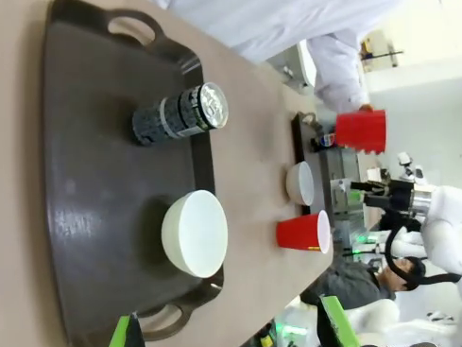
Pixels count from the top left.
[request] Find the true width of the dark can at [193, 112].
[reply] ~2in.
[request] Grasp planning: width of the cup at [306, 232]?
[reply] ~3in.
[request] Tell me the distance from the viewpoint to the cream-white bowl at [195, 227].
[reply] ~17in.
